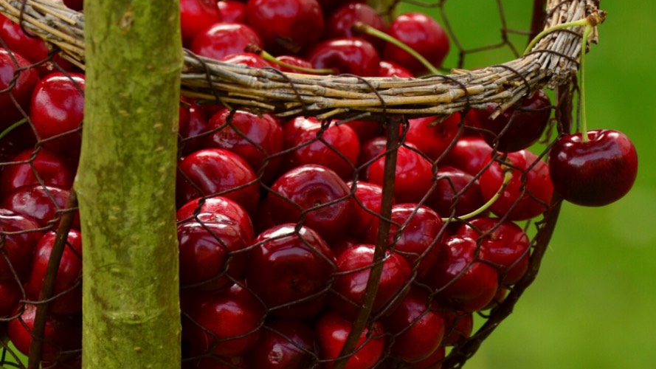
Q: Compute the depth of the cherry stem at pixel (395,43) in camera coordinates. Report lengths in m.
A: Roughly 0.492 m from the viewpoint.
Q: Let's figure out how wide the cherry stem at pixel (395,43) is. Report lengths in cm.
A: roughly 0.2 cm
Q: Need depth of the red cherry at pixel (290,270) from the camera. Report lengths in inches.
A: Close to 14.7 in.
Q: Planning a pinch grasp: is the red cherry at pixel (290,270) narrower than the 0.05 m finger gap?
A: yes
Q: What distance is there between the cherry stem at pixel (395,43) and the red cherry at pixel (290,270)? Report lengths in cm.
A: Estimated: 13.6 cm.
